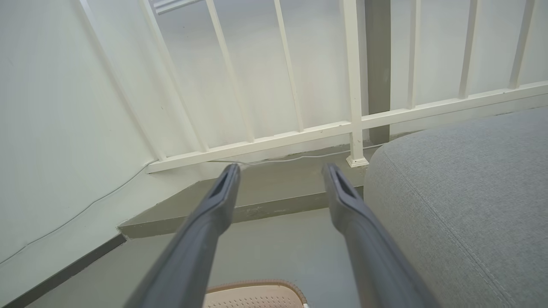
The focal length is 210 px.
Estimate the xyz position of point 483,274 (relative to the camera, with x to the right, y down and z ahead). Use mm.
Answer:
(204, 117, 191)

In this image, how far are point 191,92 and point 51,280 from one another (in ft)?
2.862

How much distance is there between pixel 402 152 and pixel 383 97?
22.76 inches

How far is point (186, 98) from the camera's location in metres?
0.728

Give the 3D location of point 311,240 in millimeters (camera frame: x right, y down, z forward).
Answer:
(116, 266, 641)

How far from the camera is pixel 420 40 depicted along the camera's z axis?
26.17 inches

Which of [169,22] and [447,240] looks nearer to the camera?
[447,240]

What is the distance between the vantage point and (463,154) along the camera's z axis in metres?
0.307

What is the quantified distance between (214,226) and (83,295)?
36.82 inches

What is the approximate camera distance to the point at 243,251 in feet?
2.183

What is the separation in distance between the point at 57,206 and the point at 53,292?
31.4 centimetres

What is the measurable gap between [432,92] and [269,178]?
0.678 m

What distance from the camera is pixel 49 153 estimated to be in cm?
63.7

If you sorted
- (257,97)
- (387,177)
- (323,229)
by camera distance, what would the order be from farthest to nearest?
(257,97) > (323,229) > (387,177)

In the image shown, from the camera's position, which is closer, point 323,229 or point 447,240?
point 447,240

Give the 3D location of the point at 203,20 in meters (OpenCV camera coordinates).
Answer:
(-0.274, -0.524, 0.807)

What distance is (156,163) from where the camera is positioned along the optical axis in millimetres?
833

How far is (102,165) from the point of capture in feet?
2.429

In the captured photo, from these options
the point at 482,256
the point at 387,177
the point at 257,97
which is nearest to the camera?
the point at 482,256

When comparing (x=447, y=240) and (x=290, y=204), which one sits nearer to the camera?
(x=447, y=240)

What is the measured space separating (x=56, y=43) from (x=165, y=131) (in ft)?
1.367

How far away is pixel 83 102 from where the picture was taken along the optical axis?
0.673 m

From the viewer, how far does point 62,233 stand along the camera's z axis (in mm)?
697
